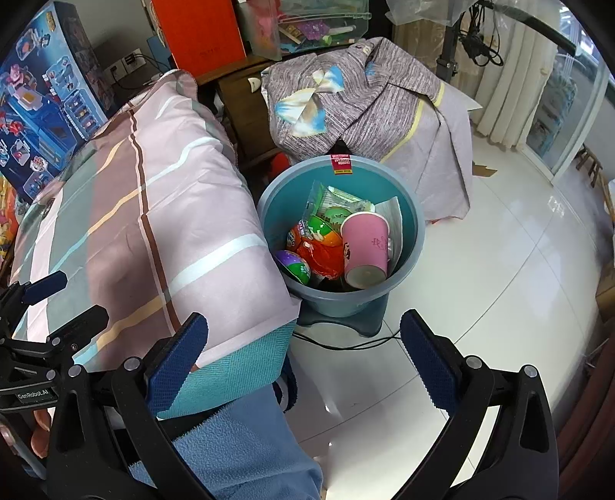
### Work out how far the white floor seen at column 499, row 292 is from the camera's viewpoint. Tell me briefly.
It's 61.8 centimeters away.

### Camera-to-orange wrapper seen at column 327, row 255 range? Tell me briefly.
Depth: 31.2 centimeters.

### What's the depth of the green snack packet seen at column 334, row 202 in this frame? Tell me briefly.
Roughly 36.6 centimeters from the viewpoint.

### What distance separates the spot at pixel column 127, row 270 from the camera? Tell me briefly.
Estimated at 23.2 centimeters.

